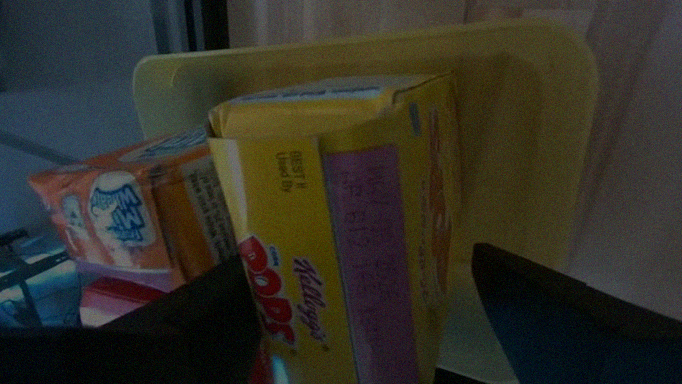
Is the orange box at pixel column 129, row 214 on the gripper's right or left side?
left
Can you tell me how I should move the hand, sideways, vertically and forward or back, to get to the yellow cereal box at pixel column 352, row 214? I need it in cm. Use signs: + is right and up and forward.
(-1, 3, -4)
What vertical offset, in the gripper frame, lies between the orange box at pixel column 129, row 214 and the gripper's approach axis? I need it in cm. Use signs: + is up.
2
